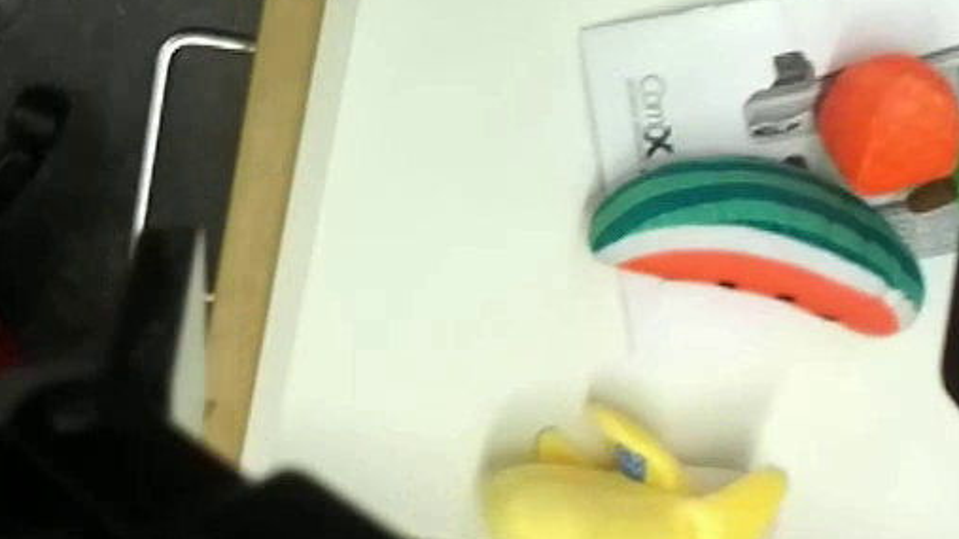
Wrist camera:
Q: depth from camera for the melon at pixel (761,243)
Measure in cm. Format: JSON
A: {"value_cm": 51.2}
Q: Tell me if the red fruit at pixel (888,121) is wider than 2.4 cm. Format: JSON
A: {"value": true}
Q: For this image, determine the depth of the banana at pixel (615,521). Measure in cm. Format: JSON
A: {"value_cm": 57.5}
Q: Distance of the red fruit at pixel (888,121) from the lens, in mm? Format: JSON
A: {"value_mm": 507}
